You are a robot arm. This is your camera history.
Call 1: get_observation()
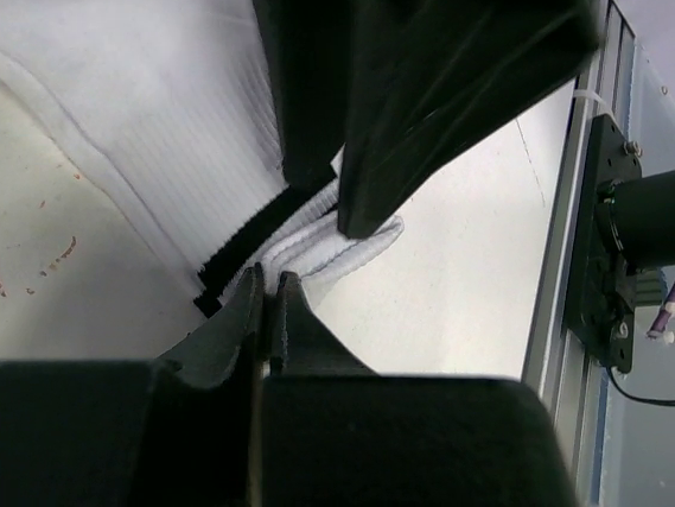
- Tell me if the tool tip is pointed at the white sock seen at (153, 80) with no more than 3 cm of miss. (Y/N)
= N
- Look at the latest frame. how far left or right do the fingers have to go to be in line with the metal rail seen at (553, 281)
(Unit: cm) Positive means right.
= 16.5
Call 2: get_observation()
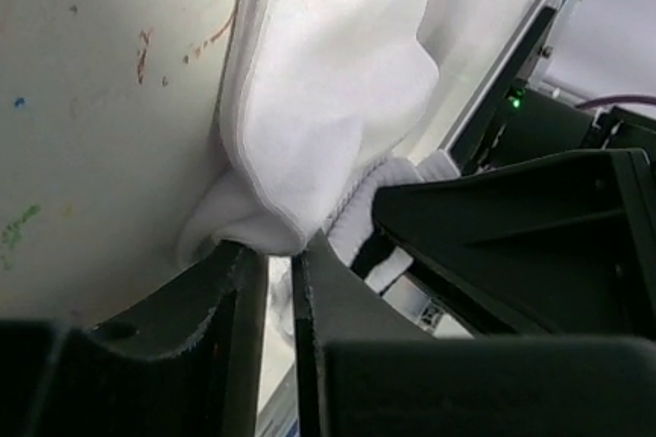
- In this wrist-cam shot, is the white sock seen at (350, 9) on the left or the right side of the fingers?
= right
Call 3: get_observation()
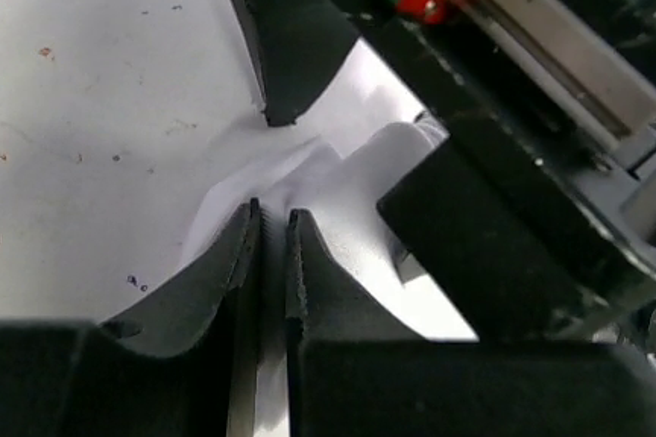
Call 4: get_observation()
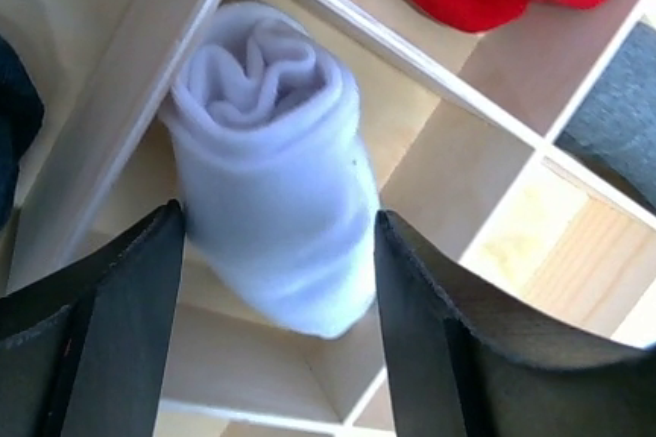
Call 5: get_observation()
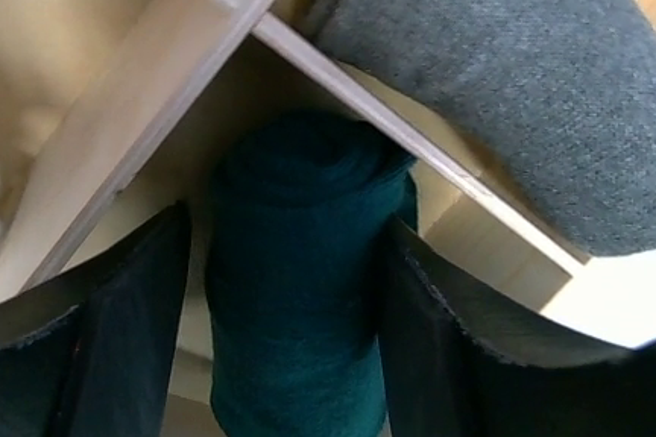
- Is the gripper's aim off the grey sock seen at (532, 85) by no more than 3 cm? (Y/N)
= N
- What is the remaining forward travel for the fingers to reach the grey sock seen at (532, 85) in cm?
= 0.6
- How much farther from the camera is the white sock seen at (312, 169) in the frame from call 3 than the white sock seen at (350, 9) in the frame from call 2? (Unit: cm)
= 3.5
